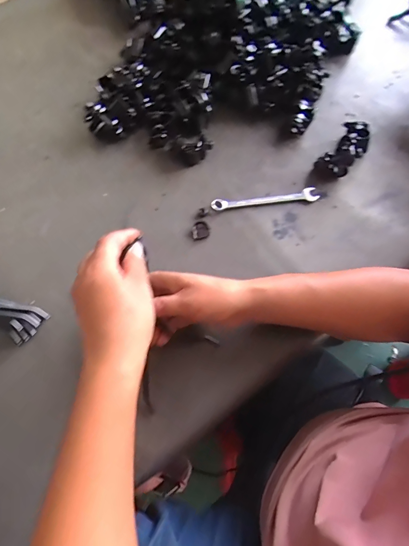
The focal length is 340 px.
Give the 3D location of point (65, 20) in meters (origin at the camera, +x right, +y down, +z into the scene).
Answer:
(-0.275, -0.500, 0.674)

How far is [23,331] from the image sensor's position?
1.474 ft

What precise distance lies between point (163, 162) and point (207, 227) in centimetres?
15.1

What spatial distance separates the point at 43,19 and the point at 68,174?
377 millimetres

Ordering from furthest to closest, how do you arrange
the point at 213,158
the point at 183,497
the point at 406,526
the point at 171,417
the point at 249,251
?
the point at 183,497 → the point at 213,158 → the point at 249,251 → the point at 171,417 → the point at 406,526

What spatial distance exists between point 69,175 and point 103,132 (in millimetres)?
92

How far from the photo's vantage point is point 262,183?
0.549m

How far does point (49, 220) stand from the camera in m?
0.523

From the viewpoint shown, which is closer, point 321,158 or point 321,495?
point 321,495

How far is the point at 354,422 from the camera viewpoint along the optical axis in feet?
1.320

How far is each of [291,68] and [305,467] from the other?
59.1 centimetres

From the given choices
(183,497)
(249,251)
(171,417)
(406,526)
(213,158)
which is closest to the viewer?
(406,526)

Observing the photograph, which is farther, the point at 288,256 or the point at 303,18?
the point at 303,18

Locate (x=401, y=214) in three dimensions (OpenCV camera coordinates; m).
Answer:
(0.309, -0.091, 0.532)

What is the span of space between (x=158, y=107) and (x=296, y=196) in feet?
0.922

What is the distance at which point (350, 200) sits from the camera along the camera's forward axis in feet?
1.762

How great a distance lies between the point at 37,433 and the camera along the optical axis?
442mm

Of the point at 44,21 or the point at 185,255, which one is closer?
the point at 185,255

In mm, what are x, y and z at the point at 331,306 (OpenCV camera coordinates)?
(149, 39, 400)

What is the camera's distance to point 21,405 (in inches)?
17.47

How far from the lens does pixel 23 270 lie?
49.0cm

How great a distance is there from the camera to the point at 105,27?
667mm

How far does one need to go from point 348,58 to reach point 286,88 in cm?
19.2
